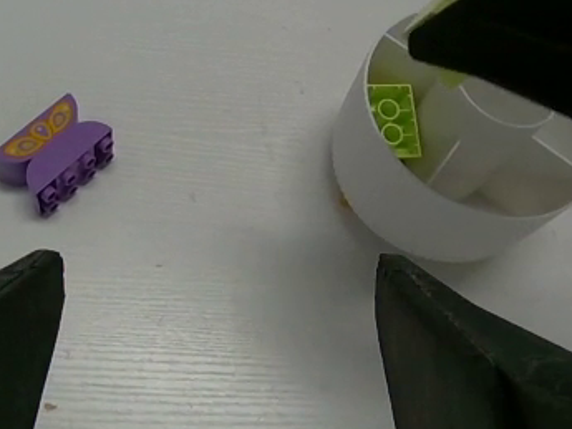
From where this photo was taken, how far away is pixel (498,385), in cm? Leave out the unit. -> 8.0
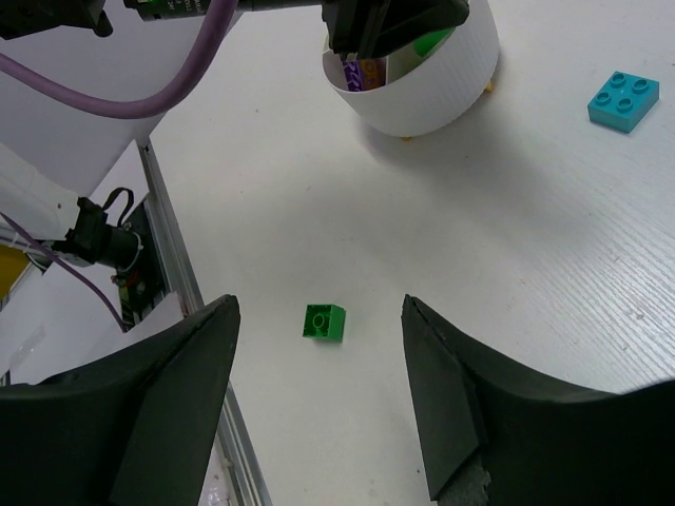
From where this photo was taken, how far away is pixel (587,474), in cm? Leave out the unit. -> 4.6
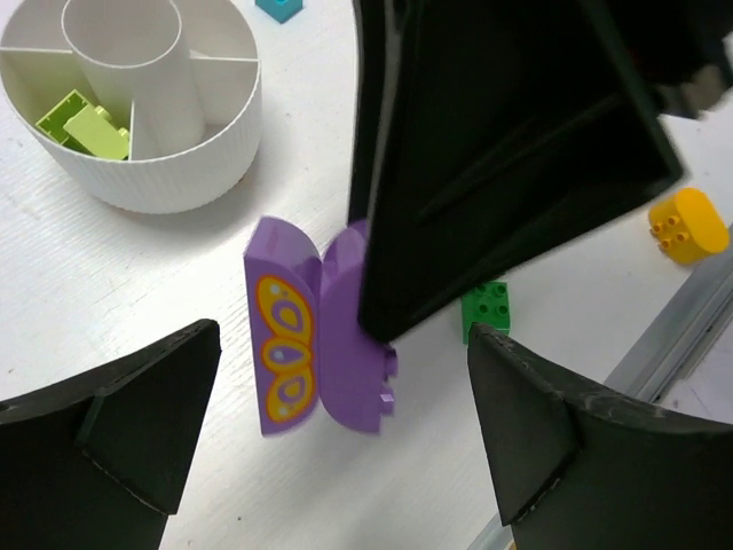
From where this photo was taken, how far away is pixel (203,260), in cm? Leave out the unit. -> 33.6
